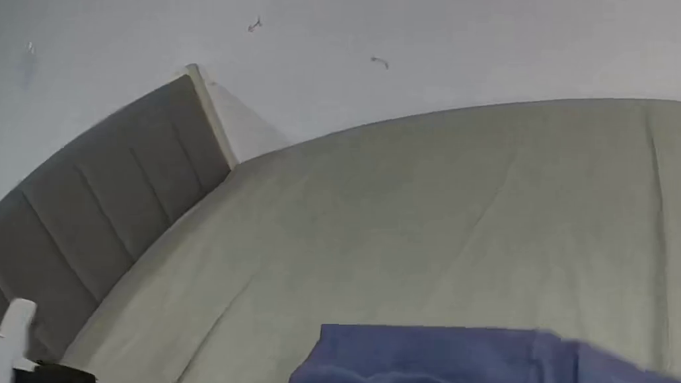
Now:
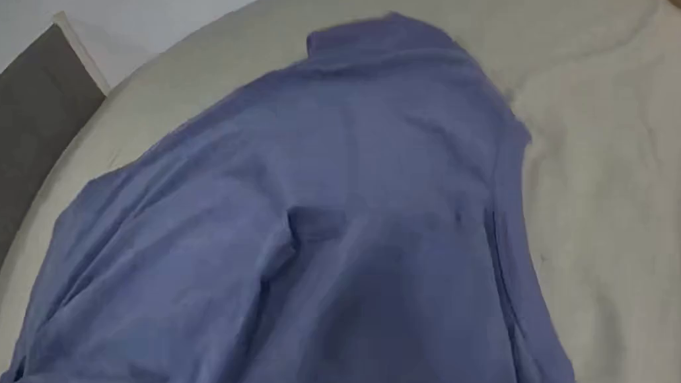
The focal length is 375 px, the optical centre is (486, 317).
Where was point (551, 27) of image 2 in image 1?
out of view
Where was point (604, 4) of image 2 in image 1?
out of view
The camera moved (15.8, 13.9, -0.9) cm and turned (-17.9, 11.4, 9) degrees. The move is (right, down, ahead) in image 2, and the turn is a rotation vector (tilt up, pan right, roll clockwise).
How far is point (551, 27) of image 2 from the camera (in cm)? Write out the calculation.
Same point in image 1: out of view, so can't triangulate
Depth by eye ≈ 34.9 cm
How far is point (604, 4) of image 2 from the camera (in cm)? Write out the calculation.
Same point in image 1: out of view, so can't triangulate
Depth by eye ≈ 39.1 cm
